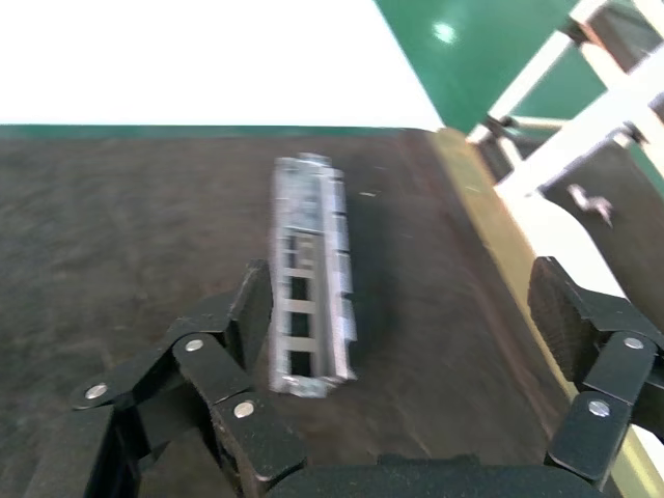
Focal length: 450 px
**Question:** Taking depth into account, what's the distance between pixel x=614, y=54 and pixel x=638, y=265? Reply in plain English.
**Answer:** The direct distance between pixel x=614, y=54 and pixel x=638, y=265 works out to 21.6 in.

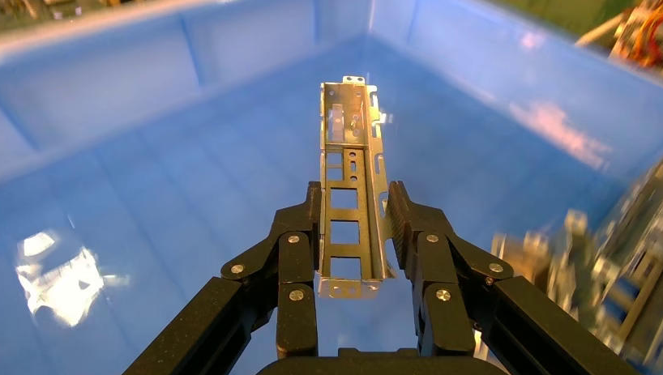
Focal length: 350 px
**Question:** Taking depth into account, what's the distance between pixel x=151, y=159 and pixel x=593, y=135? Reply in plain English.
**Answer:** The direct distance between pixel x=151, y=159 and pixel x=593, y=135 works out to 13.1 in.

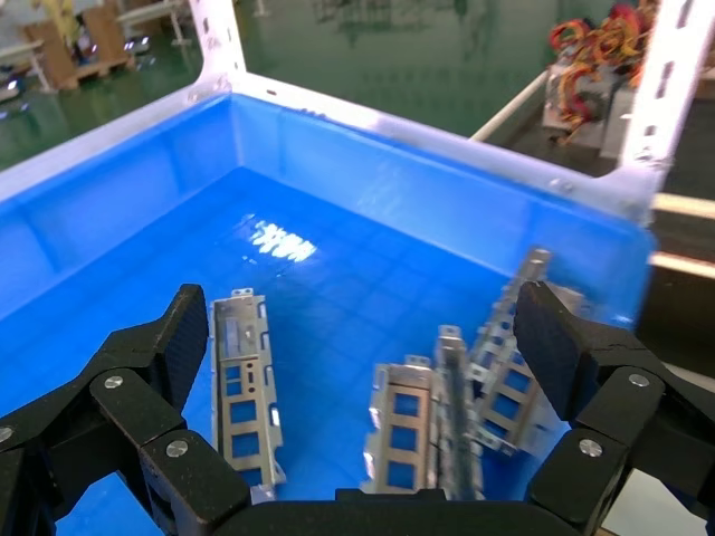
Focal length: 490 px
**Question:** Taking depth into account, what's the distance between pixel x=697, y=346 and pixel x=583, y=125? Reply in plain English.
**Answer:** The direct distance between pixel x=697, y=346 and pixel x=583, y=125 works out to 21.9 in.

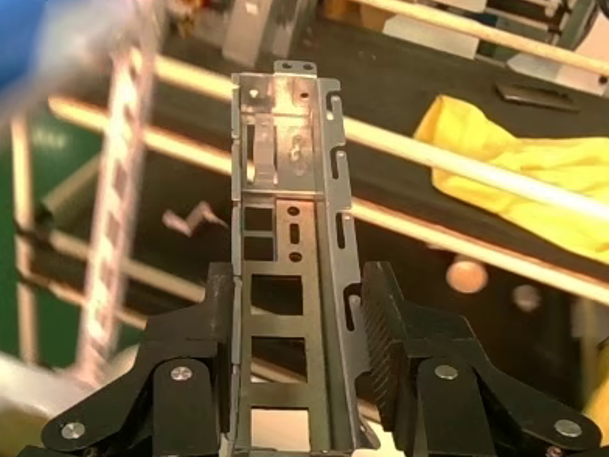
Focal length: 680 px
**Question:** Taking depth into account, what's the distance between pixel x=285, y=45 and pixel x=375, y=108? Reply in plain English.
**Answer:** The direct distance between pixel x=285, y=45 and pixel x=375, y=108 works out to 8.2 in.

